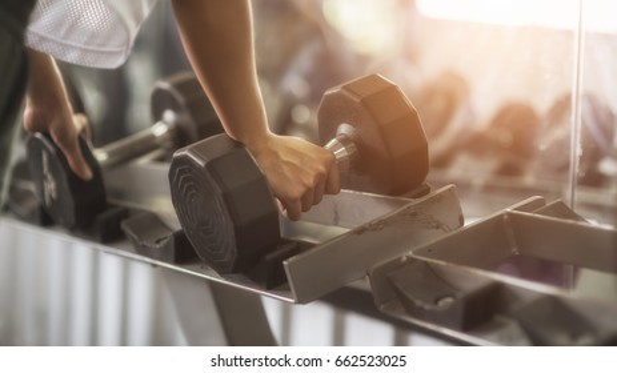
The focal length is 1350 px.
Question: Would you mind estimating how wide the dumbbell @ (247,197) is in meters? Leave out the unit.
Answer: 0.14

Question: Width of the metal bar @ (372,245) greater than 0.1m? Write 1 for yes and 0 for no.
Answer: 0

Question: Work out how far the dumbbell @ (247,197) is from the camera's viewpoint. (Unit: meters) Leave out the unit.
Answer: 1.49

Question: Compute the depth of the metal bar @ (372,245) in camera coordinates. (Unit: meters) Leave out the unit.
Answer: 1.53

